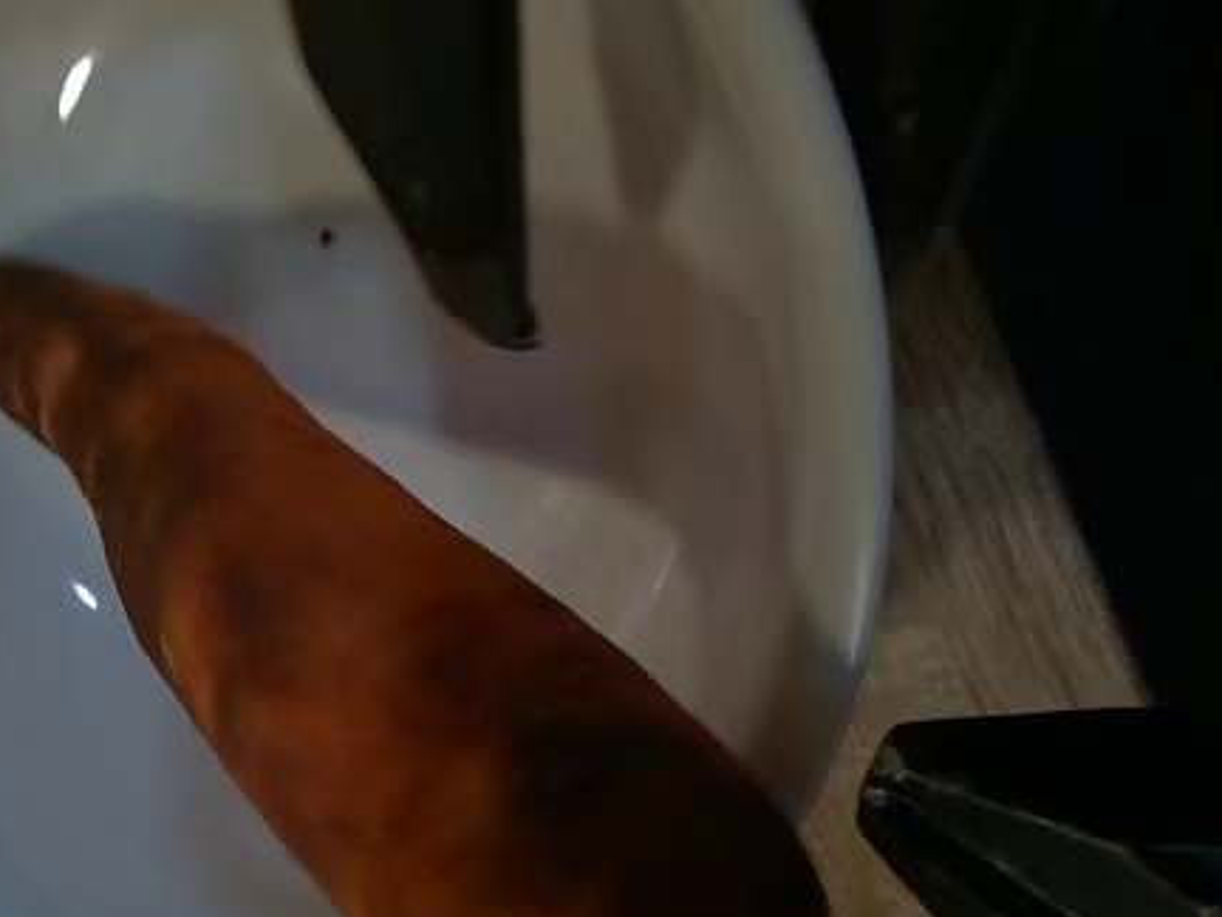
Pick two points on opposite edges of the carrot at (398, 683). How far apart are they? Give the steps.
Actual size ~ 2.9 cm
Edges: (266, 823), (510, 566)
Apparent size = sqrt((510 - 266)**2 + (823 - 566)**2) = 354 px
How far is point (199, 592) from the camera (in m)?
0.10
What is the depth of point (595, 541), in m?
0.14
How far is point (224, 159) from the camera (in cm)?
14.2
